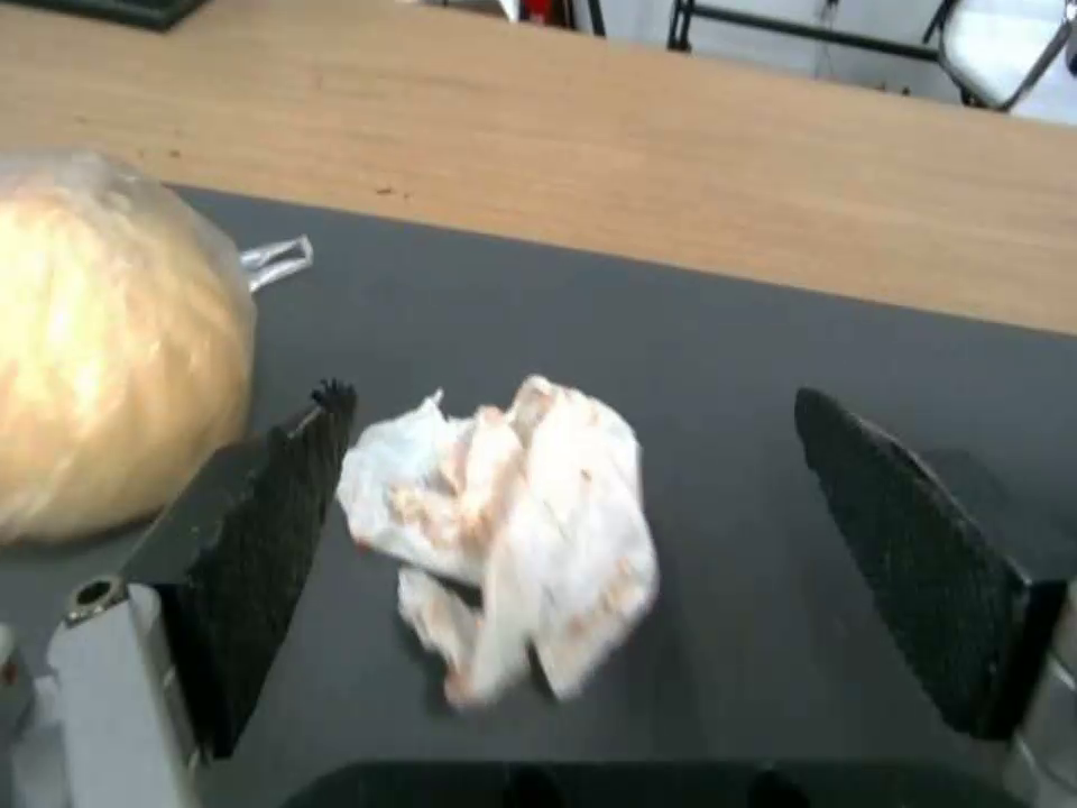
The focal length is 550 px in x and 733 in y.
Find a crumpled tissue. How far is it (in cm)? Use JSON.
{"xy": [511, 522], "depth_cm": 13.3}
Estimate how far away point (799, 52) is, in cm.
244.0
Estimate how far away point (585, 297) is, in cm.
23.1
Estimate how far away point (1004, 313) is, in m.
0.269
